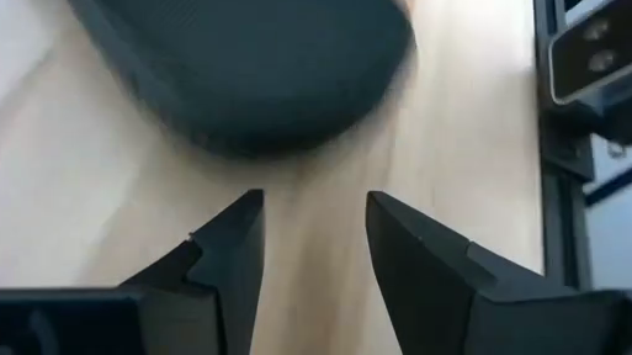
**The dark slide @ [250, 33], left or right of the fingertips, and how much, in m? No need to be exact.**
0.02 left

**Up or down from the gripper's aim in the wrist cam: how far to the dark slide @ [250, 33], in m? No need to be exact.**
0.04 up

**How far does the camera sit from the dark slide @ [250, 33], in m? No need to be exact. Leave out the unit.**
0.12

